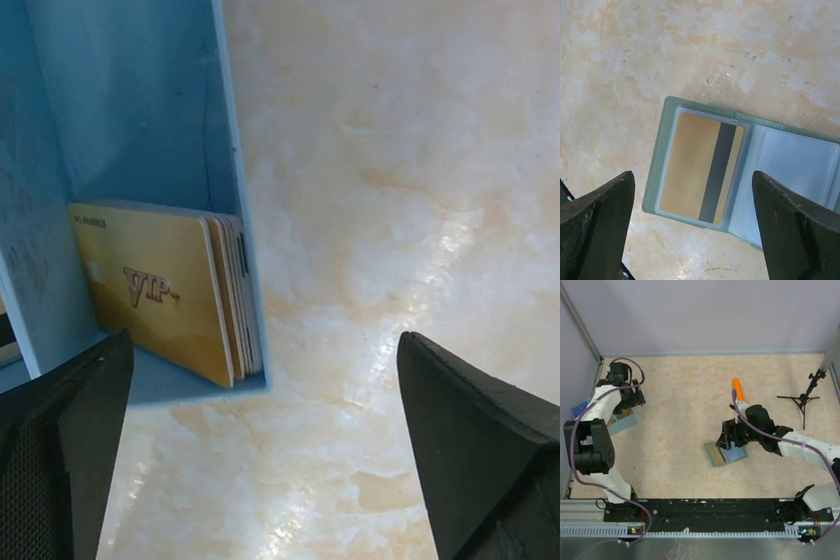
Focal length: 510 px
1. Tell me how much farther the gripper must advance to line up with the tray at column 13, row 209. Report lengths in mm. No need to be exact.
34
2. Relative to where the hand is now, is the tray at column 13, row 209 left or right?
left
